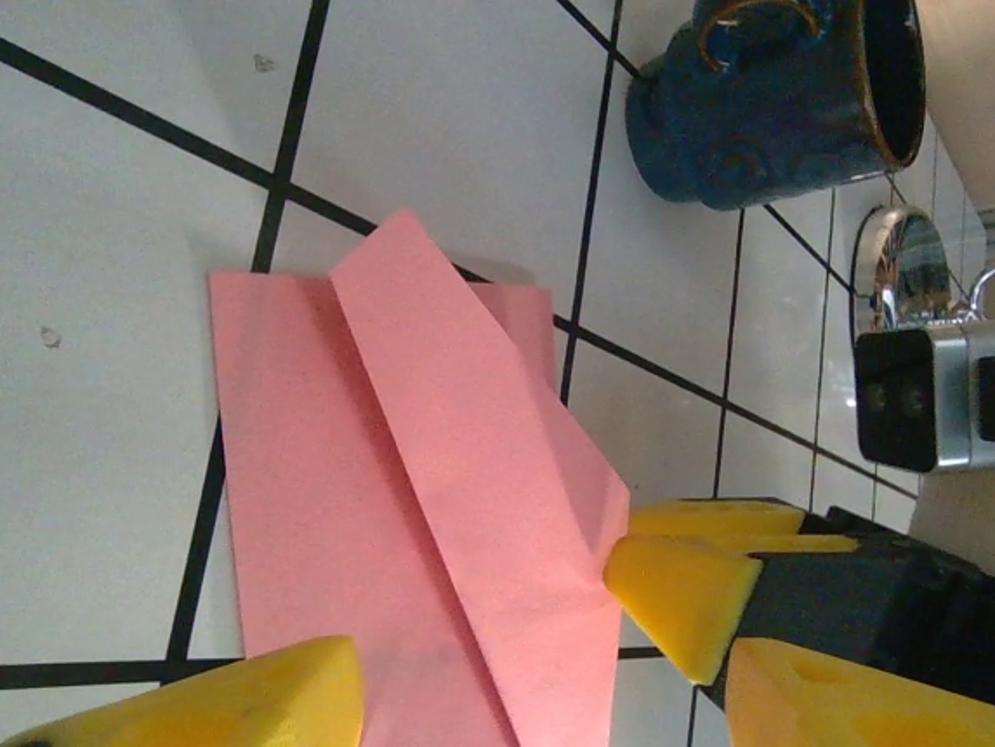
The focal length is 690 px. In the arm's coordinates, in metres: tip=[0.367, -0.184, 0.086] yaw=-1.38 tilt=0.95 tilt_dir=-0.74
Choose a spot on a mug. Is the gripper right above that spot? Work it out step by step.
Mug: pixel (771, 99)
Where the gripper would land: (271, 595)
Gap right in the image ≈ 0.117 m
Gap up in the image ≈ 0.131 m
Image right, in the arm's axes = (cos(yaw), sin(yaw)) = (cos(-1.38), sin(-1.38)) = (0.190, -0.982)
Image up, in the arm's axes = (-sin(yaw), cos(yaw)) = (0.982, 0.190)
Move = gap right * image right + gap up * image up = 0.117 * (0.190, -0.982) + 0.131 * (0.982, 0.190) = (0.151, -0.090) m
New position = tip + move = (0.367, -0.184) + (0.151, -0.090) = (0.518, -0.274) m
Distance to move = sqrt(0.151^2 + (-0.090)^2) = 0.176 m
Lined up (within 0.02 m)? 0.176 >= 0.02, so no
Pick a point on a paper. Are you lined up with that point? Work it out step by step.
Paper: pixel (424, 508)
Where the gripper would land: (271, 595)
Gap right in the image ≈ 0.034 m
Gap up in the image ≈ 0.017 m
Image right, in the arm's axes = (cos(yaw), sin(yaw)) = (cos(-1.38), sin(-1.38)) = (0.190, -0.982)
Image up, in the arm's axes = (-sin(yaw), cos(yaw)) = (0.982, 0.190)
Move = gap right * image right + gap up * image up = 0.034 * (0.190, -0.982) + 0.017 * (0.982, 0.190) = (0.023, -0.030) m
New position = tip + move = (0.367, -0.184) + (0.023, -0.030) = (0.390, -0.214) m
Distance to move = sqrt(0.023^2 + (-0.030)^2) = 0.038 m
Lined up (within 0.02 m)? 0.038 >= 0.02, so no
